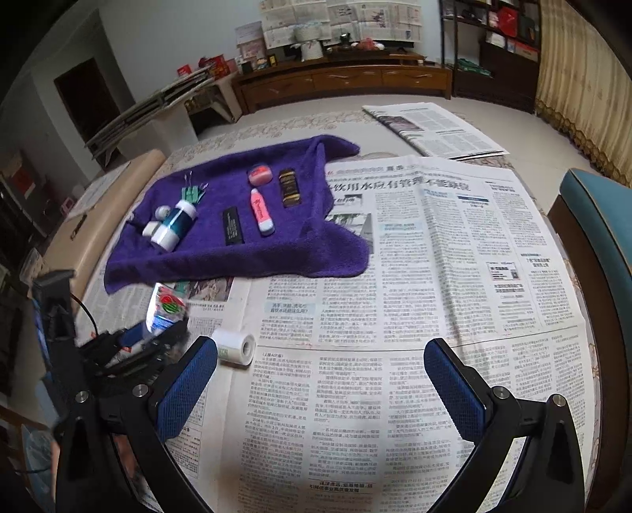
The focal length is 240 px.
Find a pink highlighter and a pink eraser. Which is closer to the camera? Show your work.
Pink highlighter: pixel (266, 227), depth ≈ 26.7 cm
Pink eraser: pixel (260, 175), depth ≈ 32.1 cm
Depths: 26.7 < 32.1
Closer to the camera: pink highlighter
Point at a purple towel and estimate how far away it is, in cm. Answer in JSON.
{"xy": [306, 244], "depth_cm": 21.7}
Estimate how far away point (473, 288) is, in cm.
19.7
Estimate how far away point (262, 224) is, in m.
0.27
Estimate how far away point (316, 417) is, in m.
0.17
